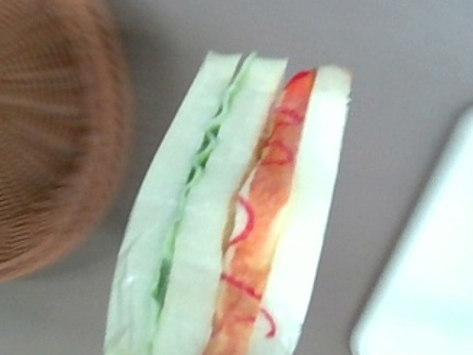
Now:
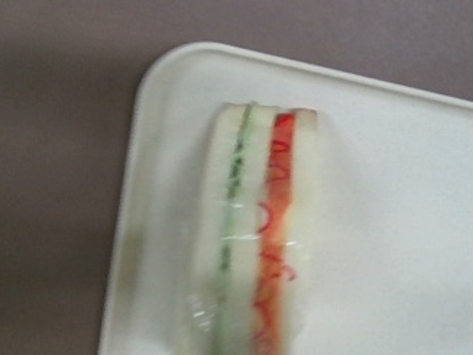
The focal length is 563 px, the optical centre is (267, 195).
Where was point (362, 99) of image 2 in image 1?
out of view
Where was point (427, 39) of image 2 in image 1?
out of view
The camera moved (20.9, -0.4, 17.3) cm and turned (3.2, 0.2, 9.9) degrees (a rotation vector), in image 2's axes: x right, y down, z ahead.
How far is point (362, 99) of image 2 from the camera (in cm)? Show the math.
Match in image 1: out of view, so can't triangulate
Estimated depth ~ 28.1 cm
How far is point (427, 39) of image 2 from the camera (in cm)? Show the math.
Match in image 1: out of view, so can't triangulate
Estimated depth ~ 27.5 cm
